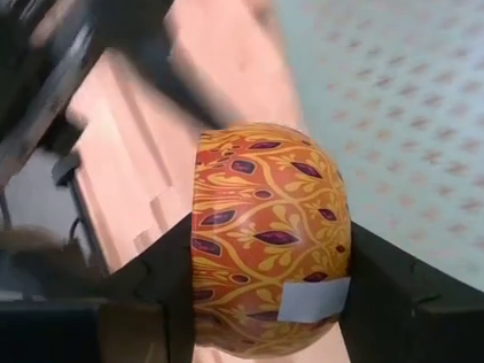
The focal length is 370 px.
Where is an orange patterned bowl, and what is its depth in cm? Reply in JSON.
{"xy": [270, 206], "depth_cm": 7.8}
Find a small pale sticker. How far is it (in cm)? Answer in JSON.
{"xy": [313, 300], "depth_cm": 7.8}
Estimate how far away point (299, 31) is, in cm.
19.7
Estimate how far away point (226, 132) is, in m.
0.095
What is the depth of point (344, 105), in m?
0.182
